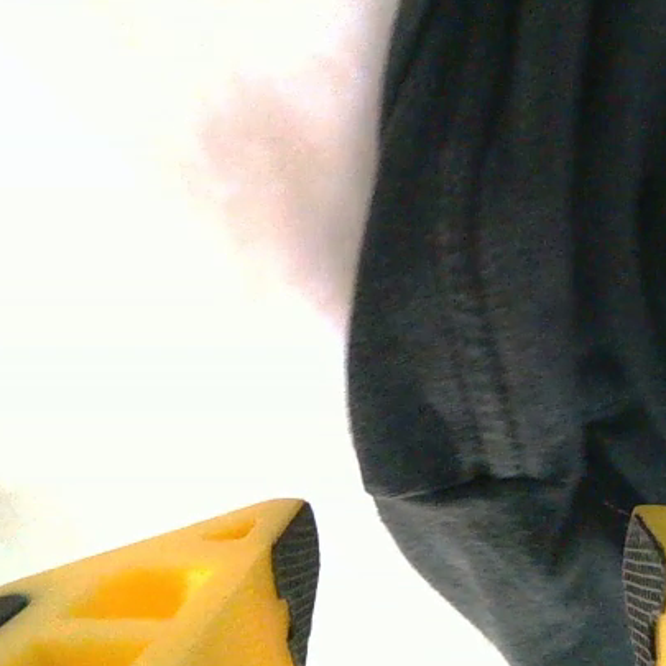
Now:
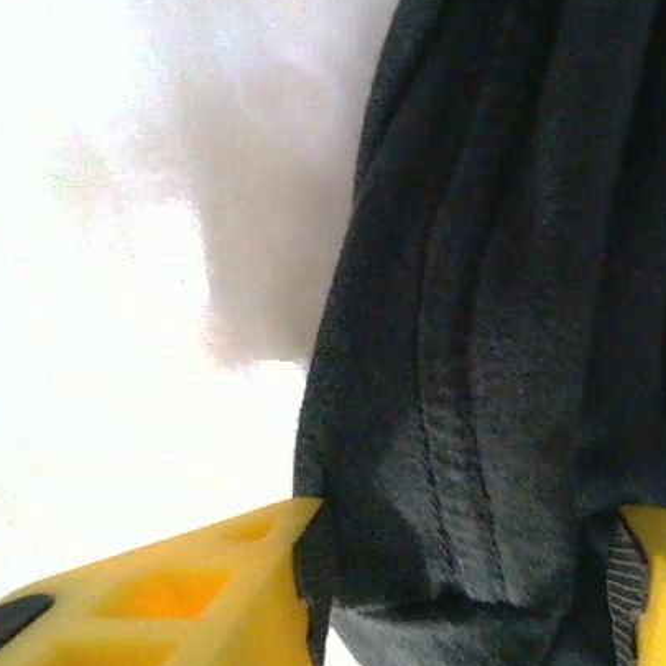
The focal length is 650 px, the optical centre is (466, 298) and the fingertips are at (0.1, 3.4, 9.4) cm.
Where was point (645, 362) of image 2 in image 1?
[624, 253]
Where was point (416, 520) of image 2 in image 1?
[447, 409]
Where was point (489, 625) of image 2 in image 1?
[513, 498]
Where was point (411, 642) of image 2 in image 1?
[452, 525]
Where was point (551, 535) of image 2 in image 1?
[560, 400]
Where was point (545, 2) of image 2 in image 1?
out of view
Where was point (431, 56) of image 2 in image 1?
[430, 31]
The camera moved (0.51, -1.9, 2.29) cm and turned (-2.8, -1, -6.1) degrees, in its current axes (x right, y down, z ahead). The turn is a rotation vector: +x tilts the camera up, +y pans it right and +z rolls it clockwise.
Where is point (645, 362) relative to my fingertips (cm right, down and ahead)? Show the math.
Match in image 1: (624, 253)
Lens distortion: small
Without the rotation = (624, 253) rotated by (2.8, 1, 6.1) degrees = (642, 239)
Parallax in y = 239 - 362 = -123 px
Pixels from centre = 239 - 298 = -59 px
Depth = (focal length * move down - pixels from centre * move ahead) / parallax = (650 * (-1.9) - (-59) * 2.29) / (-123) = (-1235 - (-135.11)) / (-123) = -1099.89 / (-123) = 8.9 cm
Right of the camera = (x - centre x) * depth / focal length = (645 - 466) * 8.9 / 650 = 2.5 cm
Down from the camera = (y - centre y) * depth / focal length = (362 - 298) * 8.9 / 650 = 0.9 cm
Offset = (right, down, depth) - fingertips = (2.5, 0.9, 8.9) - (0.1, 3.4, 9.4) = (2.4, -2.5, -0.5) cm
Between the fingers? no
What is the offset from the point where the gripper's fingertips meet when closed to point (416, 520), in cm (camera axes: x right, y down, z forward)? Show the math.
Match in image 1: (447, 409)
Lens distortion: small
Without the rotation = (447, 409) rotated by (2.8, 1, 6.1) degrees = (449, 375)
Parallax in y = 375 - 520 = -145 px
Pixels from centre = 375 - 298 = 77 px
Depth = (focal length * move down - pixels from centre * move ahead) / parallax = (650 * (-1.9) - 77 * 2.29) / (-145) = (-1235 - 176.33) / (-145) = -1411.33 / (-145) = 9.7 cm
Right of the camera = (x - centre x) * depth / focal length = (416 - 466) * 9.7 / 650 = -0.7 cm
Down from the camera = (y - centre y) * depth / focal length = (520 - 298) * 9.7 / 650 = 3.3 cm
Offset = (right, down, depth) - fingertips = (-0.7, 3.3, 9.7) - (0.1, 3.4, 9.4) = (-0.8, -0.1, 0.3) cm
Between the fingers? yes
